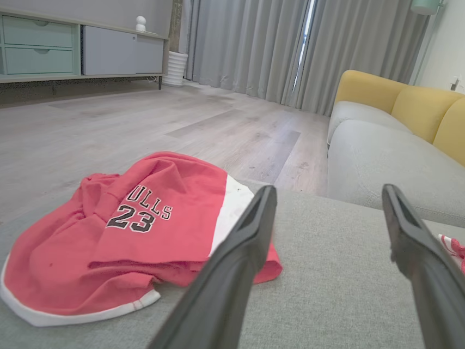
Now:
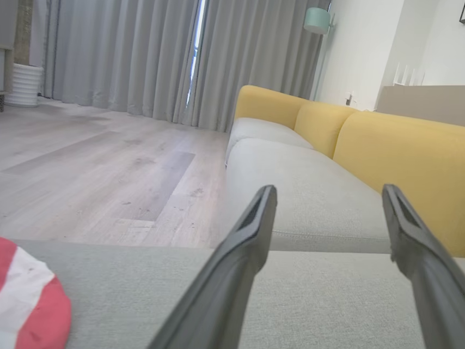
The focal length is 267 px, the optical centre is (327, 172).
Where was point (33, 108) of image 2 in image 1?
[180, 87]
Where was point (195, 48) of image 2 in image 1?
[305, 35]
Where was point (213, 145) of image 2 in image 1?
[314, 126]
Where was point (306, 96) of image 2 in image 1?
[406, 80]
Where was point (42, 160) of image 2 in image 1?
[191, 128]
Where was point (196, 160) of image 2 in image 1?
[302, 137]
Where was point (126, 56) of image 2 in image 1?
[247, 45]
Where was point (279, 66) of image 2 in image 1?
[380, 50]
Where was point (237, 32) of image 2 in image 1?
[343, 18]
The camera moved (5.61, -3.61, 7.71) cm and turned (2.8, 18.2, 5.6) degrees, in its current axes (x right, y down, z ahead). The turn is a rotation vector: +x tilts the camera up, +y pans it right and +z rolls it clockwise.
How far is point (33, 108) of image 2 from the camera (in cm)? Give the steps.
In image 1: (180, 87)
Lens distortion: too large to triangulate
Estimated depth ≈ 216.8 cm
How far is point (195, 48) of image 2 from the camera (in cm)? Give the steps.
In image 1: (305, 35)
Lens distortion: small
With the camera's turn undone = (305, 35) rotated by (-2.8, -18.2, -5.6) degrees = (202, 47)
Parallax in x = 202 − 195 = 7 px, too small to triangulate
Estimated depth ≈ 305.5 cm
